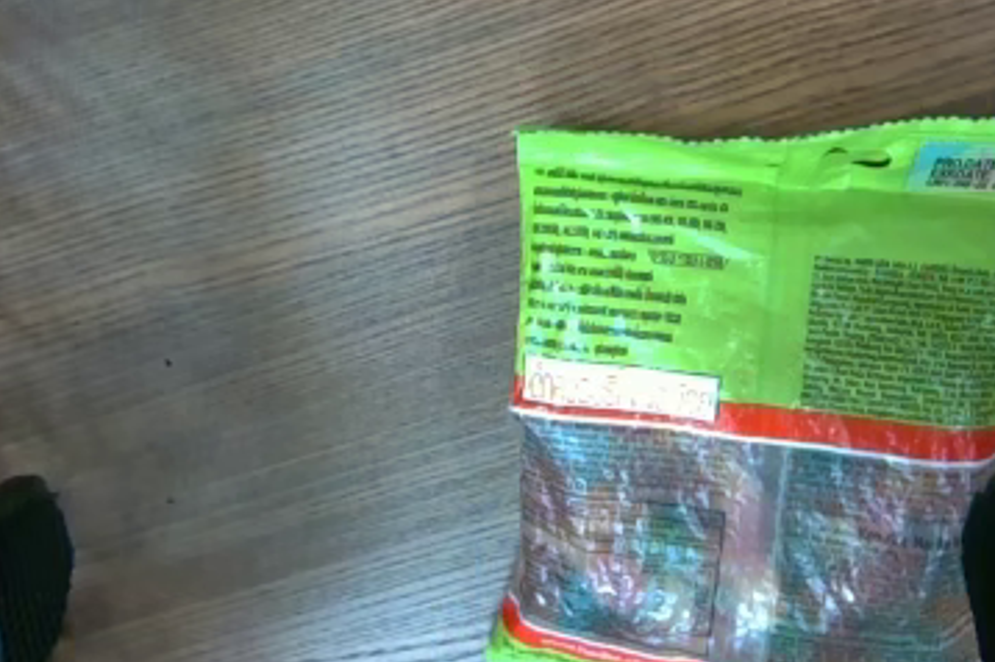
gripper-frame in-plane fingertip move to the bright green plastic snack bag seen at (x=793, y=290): right: 67mm, down: 44mm
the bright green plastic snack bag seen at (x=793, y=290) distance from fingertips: 143mm
